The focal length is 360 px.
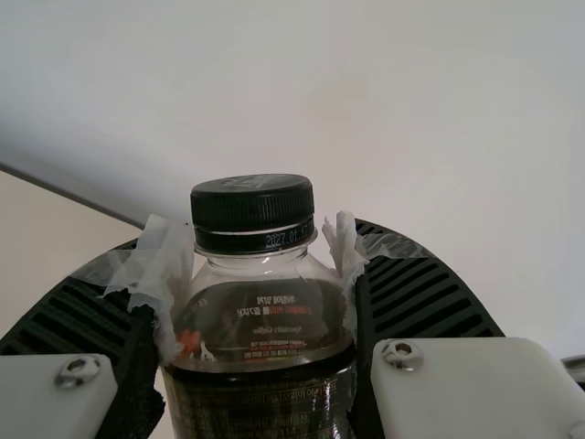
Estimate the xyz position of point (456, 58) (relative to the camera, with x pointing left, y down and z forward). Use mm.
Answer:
(-176, -167, 379)

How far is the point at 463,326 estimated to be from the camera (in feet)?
0.257

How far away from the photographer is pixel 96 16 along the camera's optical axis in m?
0.325

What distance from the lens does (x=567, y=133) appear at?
450 mm

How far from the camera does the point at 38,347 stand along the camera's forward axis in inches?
2.96

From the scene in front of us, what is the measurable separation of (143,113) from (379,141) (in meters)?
0.293

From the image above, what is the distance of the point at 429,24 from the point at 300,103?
6.11 inches

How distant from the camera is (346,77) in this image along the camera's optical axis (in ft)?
1.291

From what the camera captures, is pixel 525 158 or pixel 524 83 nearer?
pixel 524 83

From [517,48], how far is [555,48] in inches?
1.62

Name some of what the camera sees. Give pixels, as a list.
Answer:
- cap (252, 212)

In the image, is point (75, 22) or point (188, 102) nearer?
point (75, 22)

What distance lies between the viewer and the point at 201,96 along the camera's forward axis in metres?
0.406

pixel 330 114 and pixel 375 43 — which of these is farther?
pixel 330 114

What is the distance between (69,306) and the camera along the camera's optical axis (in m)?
0.084

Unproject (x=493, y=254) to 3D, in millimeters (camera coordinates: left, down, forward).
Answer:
(-379, 77, 670)

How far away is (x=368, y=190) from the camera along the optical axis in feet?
1.750

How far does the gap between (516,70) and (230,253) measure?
0.431 meters
